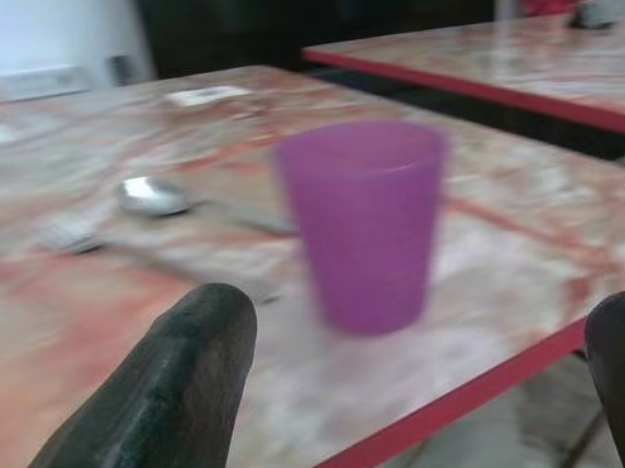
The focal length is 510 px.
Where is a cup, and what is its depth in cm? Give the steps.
Pixel: (362, 220)
Edges: (297, 227), (434, 227)
Size in pixels = 434 - 297 = 137 px
Real size ~ 5.6 cm
Distance from the camera = focal length * real size / size in pixels = 510 * 5.6 / 137 = 20.8 cm
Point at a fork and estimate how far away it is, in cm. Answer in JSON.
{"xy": [77, 232], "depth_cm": 34.2}
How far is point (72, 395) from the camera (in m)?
0.209
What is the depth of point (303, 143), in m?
0.223
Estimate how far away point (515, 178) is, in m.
0.383
